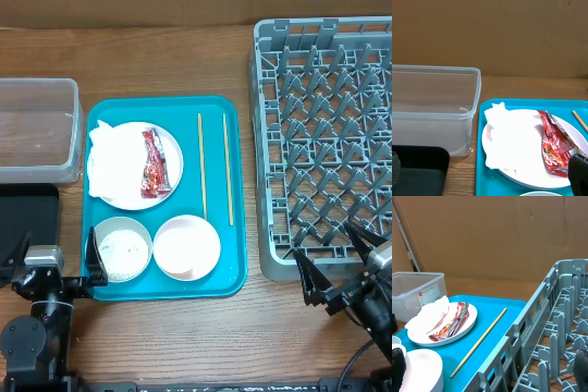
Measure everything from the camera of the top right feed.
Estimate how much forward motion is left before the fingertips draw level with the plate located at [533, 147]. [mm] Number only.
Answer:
179
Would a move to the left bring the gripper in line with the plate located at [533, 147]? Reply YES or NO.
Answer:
NO
